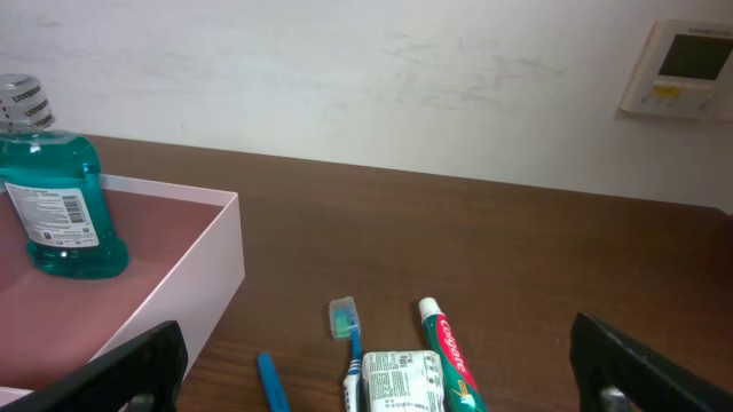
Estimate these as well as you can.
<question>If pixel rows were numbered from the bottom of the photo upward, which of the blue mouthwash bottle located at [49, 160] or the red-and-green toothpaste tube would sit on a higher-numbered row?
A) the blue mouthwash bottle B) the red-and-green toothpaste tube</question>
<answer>A</answer>
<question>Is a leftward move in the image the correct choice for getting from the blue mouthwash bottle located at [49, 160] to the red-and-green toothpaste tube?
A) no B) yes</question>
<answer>A</answer>
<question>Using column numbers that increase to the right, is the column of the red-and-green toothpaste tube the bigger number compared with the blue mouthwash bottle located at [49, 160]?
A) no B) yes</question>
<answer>B</answer>
